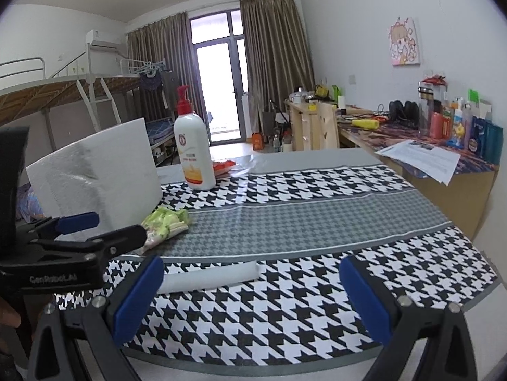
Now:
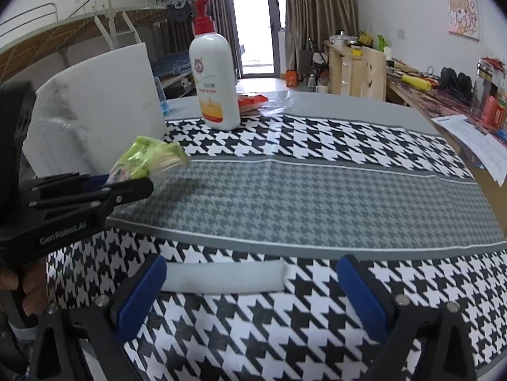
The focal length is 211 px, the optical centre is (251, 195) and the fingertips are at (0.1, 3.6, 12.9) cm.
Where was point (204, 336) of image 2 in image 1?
[208, 315]
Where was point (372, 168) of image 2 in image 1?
[318, 200]
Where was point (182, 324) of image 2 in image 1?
[191, 311]
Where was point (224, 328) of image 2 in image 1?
[221, 308]
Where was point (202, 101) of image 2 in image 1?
[185, 168]
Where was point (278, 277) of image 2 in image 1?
[254, 272]
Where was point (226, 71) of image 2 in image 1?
[203, 144]
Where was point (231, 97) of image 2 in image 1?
[208, 164]
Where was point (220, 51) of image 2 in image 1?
[198, 128]
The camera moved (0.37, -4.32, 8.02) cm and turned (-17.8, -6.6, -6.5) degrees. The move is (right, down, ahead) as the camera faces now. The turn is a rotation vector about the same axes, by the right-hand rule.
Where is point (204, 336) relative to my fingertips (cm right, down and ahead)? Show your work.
Match in image 1: (208, 315)
Lens distortion: too large to triangulate
Estimated depth: about 11.2 cm
Right of the camera: about -3.1 cm
Down from the camera: about 9.1 cm
Offset = (right, down, depth) - fingertips = (-3.1, 9.1, 11.2) - (0.1, 3.6, 12.9) = (-3.2, 5.5, -1.7) cm
Between the fingers? no
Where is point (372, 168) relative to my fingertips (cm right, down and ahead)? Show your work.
Match in image 1: (318, 200)
Lens distortion: too large to triangulate
Estimated depth: about 21.1 cm
Right of the camera: about 13.9 cm
Down from the camera: about -3.1 cm
Offset = (right, down, depth) - fingertips = (13.9, -3.1, 21.1) - (0.1, 3.6, 12.9) = (13.8, -6.7, 8.2) cm
Between the fingers? no
